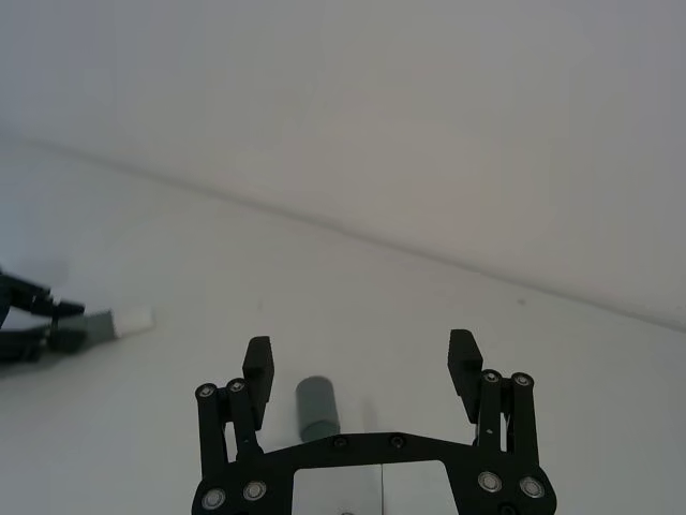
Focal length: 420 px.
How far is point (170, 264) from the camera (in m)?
0.424
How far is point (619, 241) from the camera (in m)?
0.432
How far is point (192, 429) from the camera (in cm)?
27.5
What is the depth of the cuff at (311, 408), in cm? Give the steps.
Physical span ≈ 2.6 cm
Edges: (296, 411), (335, 404)
Span in the image = √((335 - 296)² + (411 - 404)²) = 40 px
Depth = focal length × physical span / span in the image = 420 × 2.6 / 40 = 27.3 cm
